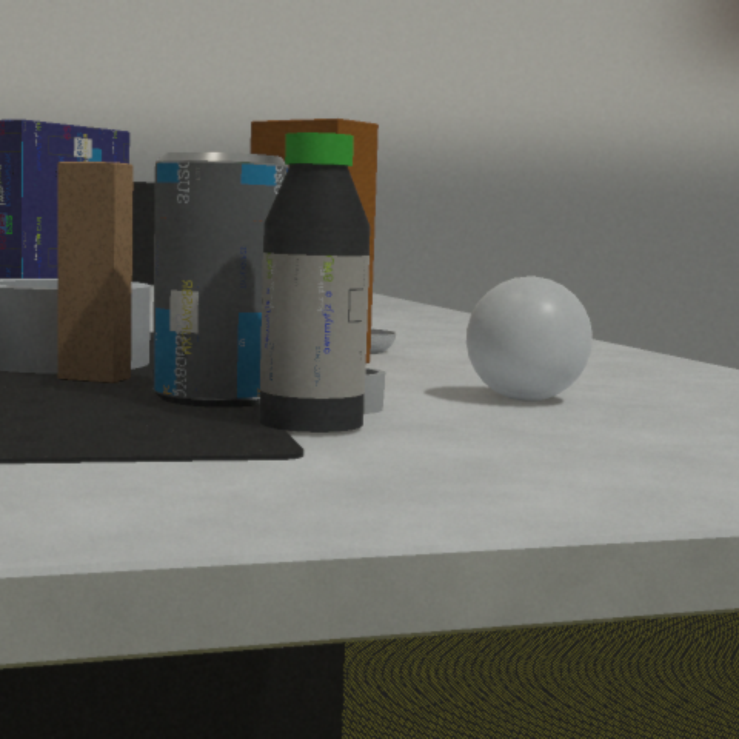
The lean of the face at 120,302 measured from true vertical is 0°.
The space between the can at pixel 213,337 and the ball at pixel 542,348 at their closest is 10 centimeters.
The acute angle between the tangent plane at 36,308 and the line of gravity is 0°.
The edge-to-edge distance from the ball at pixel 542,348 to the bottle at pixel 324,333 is 10 centimeters.
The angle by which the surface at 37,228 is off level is 90°.
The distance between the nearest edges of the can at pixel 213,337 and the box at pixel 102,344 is 4 centimeters.
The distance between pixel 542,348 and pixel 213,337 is 17 centimeters.
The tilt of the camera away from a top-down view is 83°.
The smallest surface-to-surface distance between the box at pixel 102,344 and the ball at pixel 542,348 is 19 centimeters.
